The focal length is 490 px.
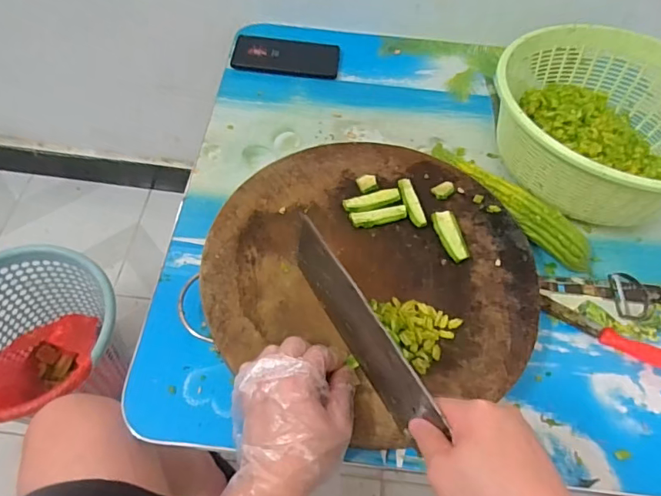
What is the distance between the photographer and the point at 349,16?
77.2cm

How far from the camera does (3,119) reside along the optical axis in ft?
3.587

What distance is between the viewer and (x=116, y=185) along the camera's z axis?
1.198 metres

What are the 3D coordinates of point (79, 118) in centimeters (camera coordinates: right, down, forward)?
(-56.0, -28.7, 107.3)

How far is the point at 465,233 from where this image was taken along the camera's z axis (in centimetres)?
54.0

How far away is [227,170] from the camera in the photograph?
2.074 ft

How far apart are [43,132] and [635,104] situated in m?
1.165

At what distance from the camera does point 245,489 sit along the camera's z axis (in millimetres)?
346

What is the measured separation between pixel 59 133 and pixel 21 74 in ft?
0.470

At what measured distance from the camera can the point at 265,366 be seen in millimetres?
394

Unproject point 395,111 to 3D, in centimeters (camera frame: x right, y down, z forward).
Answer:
(9.4, -19.7, 70.6)

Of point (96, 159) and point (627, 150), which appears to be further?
point (96, 159)

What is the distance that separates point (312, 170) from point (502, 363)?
0.293 meters

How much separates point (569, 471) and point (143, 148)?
3.281ft

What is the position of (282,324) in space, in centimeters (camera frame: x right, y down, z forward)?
(-4.6, 7.4, 46.8)

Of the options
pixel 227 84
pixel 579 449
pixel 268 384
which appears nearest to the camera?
pixel 268 384

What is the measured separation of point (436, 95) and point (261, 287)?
0.425m

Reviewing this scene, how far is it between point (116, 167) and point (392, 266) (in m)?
0.899

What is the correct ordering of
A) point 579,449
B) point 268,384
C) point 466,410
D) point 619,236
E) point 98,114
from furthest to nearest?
1. point 98,114
2. point 619,236
3. point 579,449
4. point 268,384
5. point 466,410

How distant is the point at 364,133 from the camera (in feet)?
2.227

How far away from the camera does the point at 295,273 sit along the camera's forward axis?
49.7 cm

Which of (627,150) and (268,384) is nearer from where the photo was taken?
(268,384)

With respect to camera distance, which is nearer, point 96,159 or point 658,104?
point 658,104
